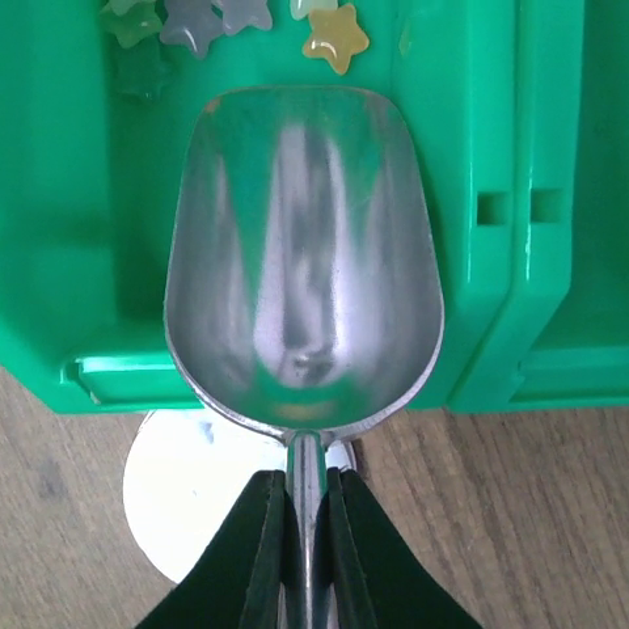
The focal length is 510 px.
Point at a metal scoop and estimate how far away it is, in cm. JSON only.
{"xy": [305, 307], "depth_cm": 11.5}
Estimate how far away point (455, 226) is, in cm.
10.8
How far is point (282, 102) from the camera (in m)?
0.136
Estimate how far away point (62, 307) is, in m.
0.141
